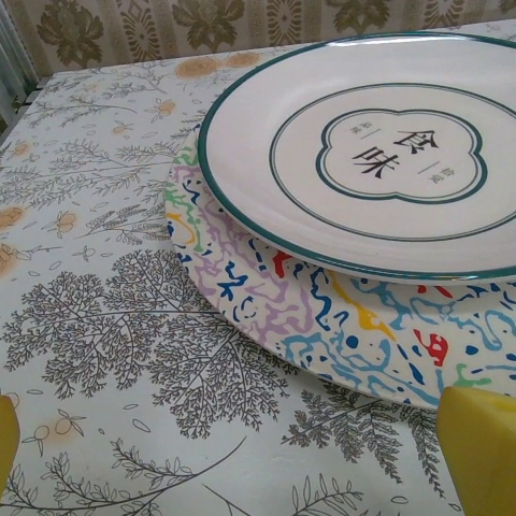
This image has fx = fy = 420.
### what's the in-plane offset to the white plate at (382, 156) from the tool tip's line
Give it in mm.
84 to the right, 25 up

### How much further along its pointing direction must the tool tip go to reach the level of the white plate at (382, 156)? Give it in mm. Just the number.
150

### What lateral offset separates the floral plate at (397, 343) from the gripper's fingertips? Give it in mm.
65 to the right

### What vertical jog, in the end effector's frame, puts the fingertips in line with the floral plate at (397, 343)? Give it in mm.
24 down

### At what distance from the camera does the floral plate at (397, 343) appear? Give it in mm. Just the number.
154

